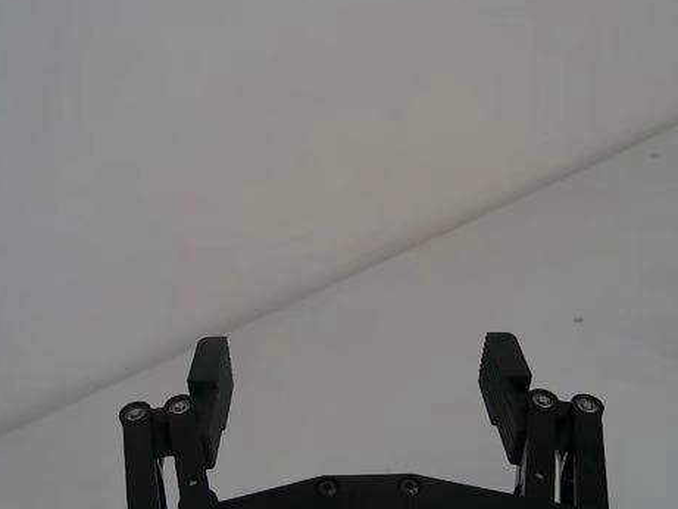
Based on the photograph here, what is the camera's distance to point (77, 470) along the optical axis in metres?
0.29

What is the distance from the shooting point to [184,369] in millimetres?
360

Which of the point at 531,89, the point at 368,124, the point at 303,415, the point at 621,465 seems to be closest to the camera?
the point at 621,465

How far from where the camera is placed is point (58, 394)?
0.34 m

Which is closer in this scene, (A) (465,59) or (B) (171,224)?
(B) (171,224)

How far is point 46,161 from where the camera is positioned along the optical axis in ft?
0.97

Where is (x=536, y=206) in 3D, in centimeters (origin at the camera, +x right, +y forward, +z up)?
(16.0, 47.2, 3.8)

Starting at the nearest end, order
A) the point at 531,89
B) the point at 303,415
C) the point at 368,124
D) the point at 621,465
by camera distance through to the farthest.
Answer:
1. the point at 621,465
2. the point at 303,415
3. the point at 368,124
4. the point at 531,89

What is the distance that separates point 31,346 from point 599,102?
1.558ft

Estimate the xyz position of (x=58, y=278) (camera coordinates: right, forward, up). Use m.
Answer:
(-0.156, 0.319, -0.014)

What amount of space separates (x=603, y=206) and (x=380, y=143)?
0.19 metres

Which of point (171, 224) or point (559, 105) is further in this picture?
point (559, 105)

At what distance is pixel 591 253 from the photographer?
400mm

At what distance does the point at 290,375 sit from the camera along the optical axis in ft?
1.09

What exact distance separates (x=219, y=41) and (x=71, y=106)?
85 millimetres

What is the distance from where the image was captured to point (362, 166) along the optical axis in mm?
400

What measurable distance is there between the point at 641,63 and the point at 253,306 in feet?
1.30

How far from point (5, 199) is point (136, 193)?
0.213 feet

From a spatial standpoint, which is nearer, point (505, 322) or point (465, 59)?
point (505, 322)

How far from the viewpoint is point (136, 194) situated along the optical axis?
1.067 ft

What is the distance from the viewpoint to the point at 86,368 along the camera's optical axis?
346 mm

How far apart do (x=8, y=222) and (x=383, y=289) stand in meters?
0.23

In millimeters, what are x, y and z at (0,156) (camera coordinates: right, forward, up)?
(-165, 282, 48)
